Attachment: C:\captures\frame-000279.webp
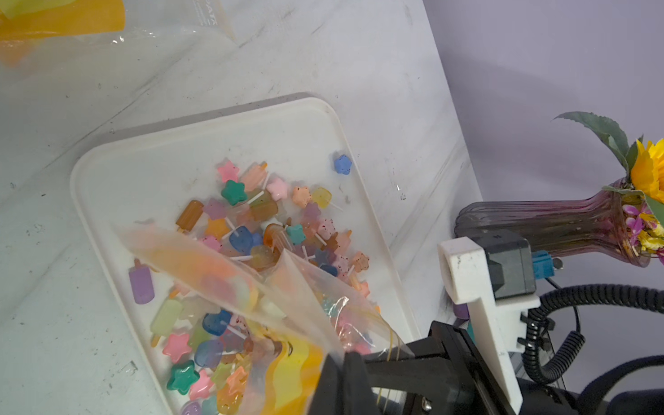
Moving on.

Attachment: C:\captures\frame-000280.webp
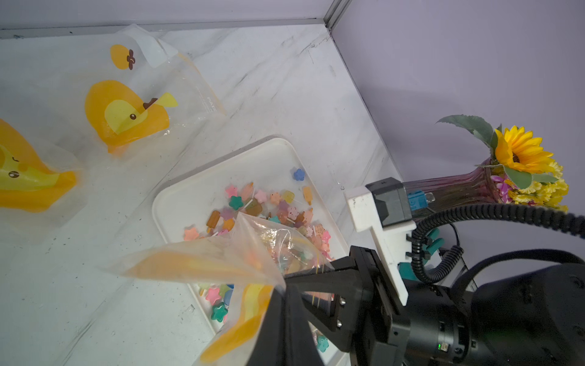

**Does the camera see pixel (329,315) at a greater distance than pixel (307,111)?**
No.

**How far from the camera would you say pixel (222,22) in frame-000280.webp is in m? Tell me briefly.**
About 0.45 metres.

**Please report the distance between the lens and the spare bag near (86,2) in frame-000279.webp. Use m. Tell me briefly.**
It's 0.23 metres away.

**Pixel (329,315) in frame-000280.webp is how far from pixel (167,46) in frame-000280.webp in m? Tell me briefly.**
That's roughly 0.42 metres.

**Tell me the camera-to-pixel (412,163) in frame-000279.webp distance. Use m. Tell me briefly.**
That's 0.46 metres.

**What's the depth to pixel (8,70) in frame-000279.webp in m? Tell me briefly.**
Pixel (8,70) in frame-000279.webp sits about 0.24 metres away.

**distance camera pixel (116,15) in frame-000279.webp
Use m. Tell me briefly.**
The depth is 0.24 metres.

